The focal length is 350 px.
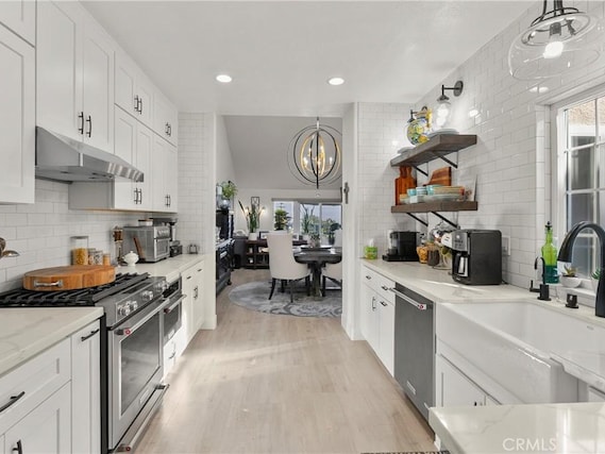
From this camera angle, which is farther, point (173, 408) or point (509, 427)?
point (173, 408)

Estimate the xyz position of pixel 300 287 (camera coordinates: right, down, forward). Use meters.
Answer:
(-0.04, 1.11, 6.45)

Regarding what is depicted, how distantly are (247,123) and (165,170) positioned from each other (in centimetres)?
443

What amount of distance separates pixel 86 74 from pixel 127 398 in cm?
182

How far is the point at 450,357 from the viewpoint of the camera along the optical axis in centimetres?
179

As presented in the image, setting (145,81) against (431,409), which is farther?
(145,81)

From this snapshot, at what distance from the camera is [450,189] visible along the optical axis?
2.72 metres

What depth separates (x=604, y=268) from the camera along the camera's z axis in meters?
1.46

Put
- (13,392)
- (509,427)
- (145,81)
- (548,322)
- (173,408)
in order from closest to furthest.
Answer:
1. (509,427)
2. (13,392)
3. (548,322)
4. (173,408)
5. (145,81)

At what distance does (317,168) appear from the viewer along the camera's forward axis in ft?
15.4

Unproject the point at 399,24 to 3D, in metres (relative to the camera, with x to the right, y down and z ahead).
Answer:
(0.60, -1.26, 2.21)

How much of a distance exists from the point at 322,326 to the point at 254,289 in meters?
2.33

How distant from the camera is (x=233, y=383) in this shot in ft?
8.93

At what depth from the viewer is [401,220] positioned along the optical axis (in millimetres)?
3781

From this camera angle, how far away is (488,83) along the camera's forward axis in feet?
8.11

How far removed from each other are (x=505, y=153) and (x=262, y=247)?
270 inches

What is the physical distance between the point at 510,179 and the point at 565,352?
4.80ft

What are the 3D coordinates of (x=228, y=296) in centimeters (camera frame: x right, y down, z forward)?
(-121, 113, 571)

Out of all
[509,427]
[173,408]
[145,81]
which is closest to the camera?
[509,427]

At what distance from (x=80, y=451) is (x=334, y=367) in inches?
79.0

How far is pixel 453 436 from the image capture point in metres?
0.60

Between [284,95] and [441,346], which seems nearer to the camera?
[441,346]

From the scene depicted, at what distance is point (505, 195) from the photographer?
7.62ft
